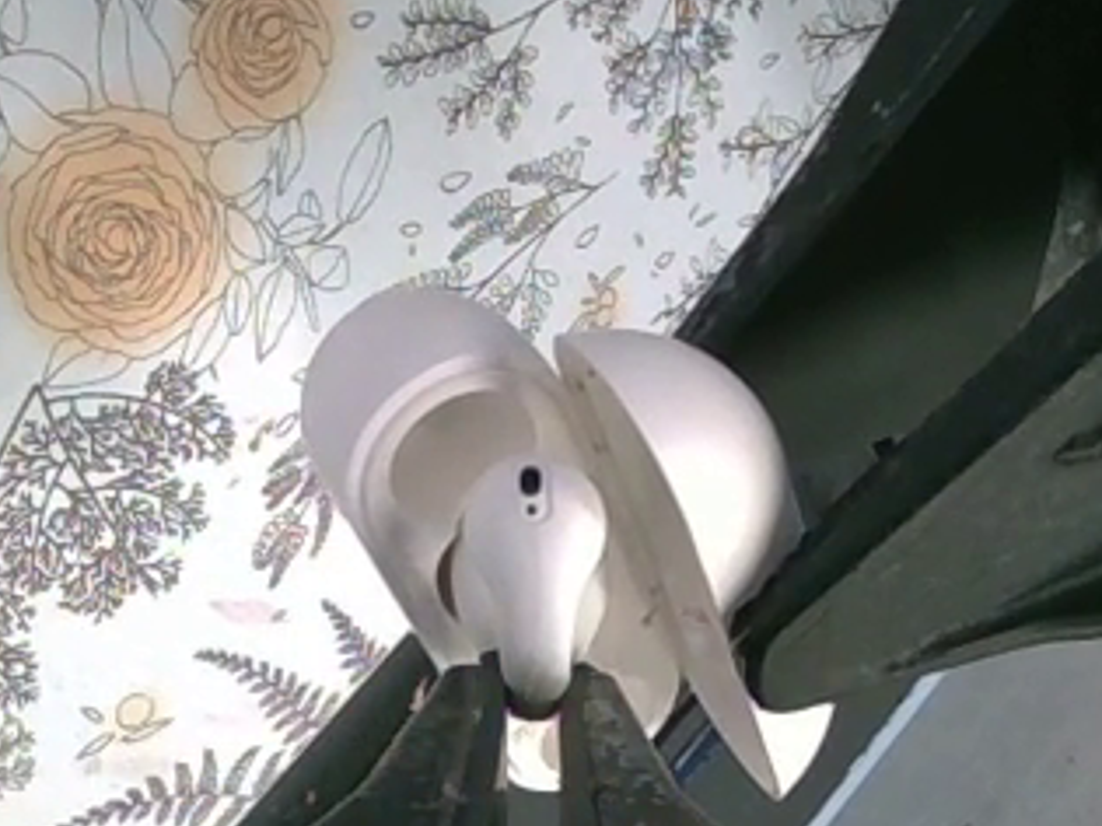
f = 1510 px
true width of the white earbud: 0.014 metres.
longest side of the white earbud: 0.023 metres.
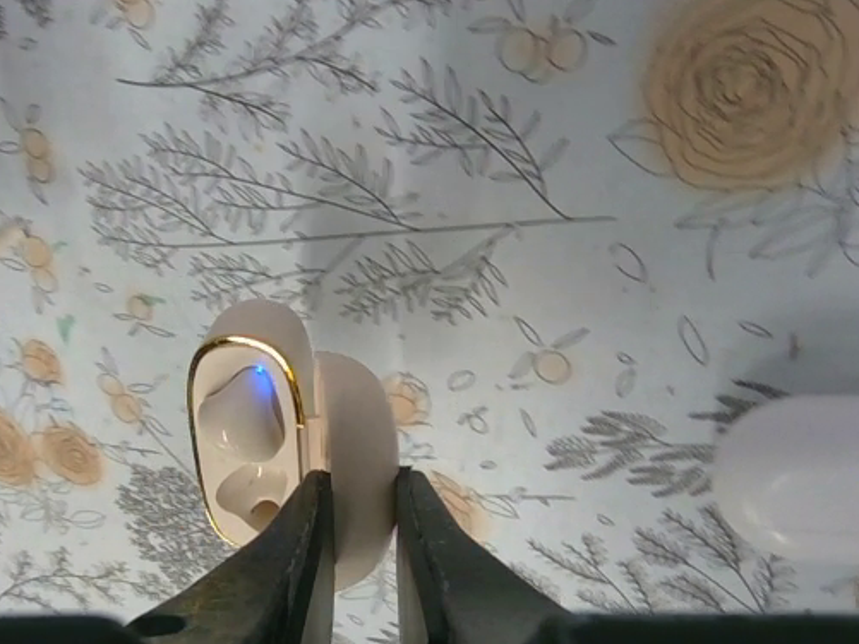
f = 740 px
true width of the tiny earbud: 0.015 metres.
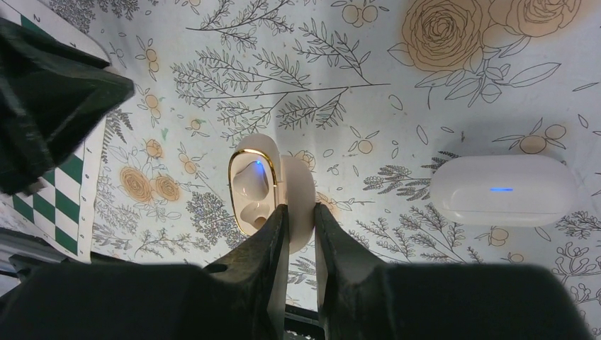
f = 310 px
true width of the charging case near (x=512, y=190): 0.037 metres.
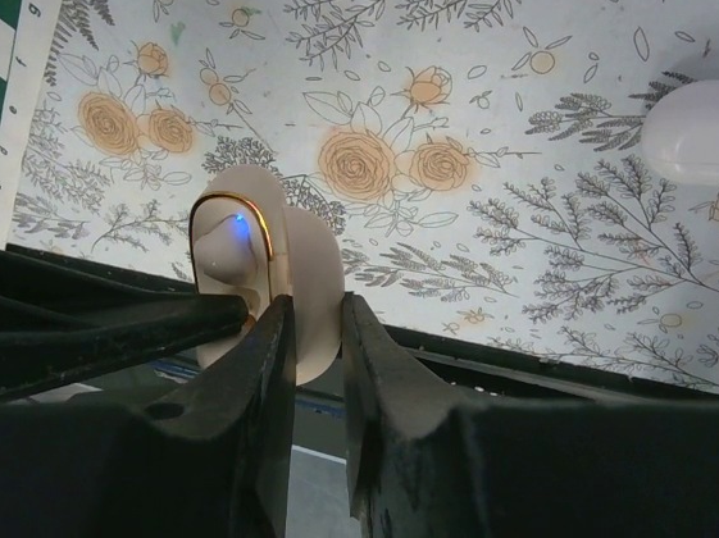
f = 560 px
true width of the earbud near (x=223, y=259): 0.016 metres.
